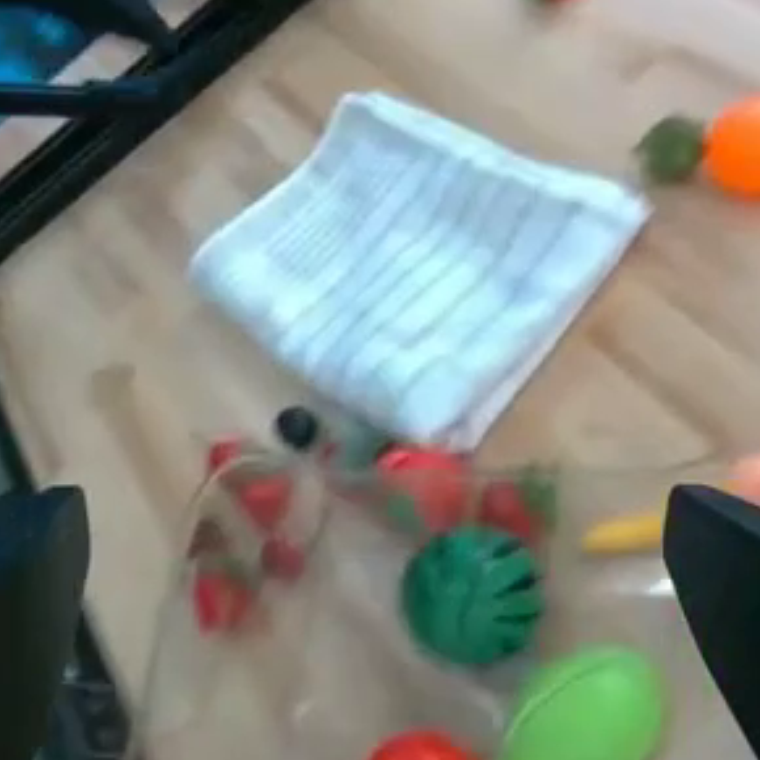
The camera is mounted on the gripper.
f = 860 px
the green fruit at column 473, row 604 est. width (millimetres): 60
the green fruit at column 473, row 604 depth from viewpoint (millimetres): 354
